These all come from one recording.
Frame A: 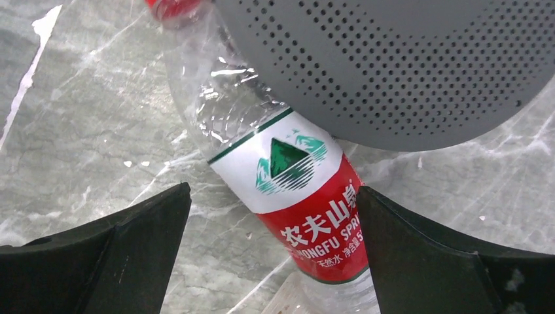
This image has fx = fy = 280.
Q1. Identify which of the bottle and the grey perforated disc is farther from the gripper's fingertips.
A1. grey perforated disc

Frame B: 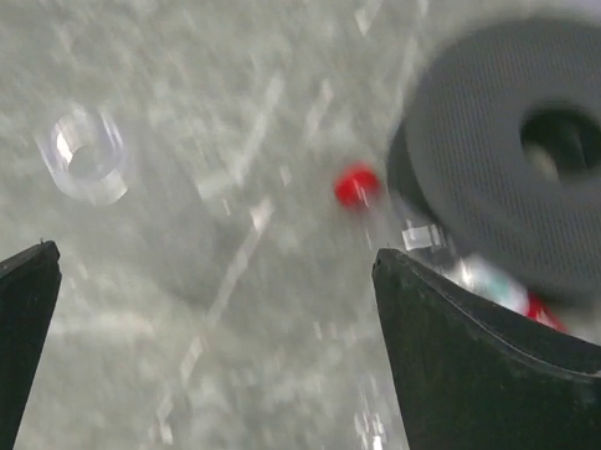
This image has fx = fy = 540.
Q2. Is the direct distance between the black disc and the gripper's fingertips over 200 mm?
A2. yes

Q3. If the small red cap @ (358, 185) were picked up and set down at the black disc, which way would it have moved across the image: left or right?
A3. right

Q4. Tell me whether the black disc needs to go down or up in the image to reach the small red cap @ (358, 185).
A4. down

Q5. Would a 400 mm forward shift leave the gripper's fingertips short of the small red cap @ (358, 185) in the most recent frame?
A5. no

